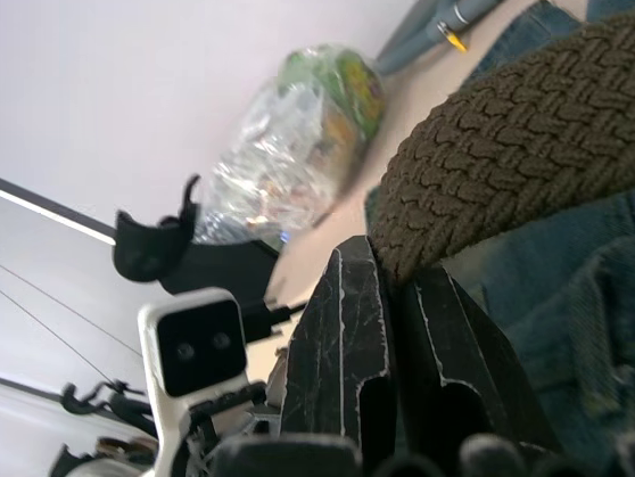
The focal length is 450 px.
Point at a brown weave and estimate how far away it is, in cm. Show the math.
Position in the image: (533, 148)
Edge pixels: (520, 59), (577, 204)
Apparent span = √((577 − 520)² + (204 − 59)²) = 156 px
Physical span ≈ 2.6 cm
Distance from the camera = focal length × physical span / apparent span = 450 × 2.6 / 156 = 7.5 cm
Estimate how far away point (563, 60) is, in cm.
7.3
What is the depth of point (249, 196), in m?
0.673
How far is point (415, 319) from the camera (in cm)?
6.8
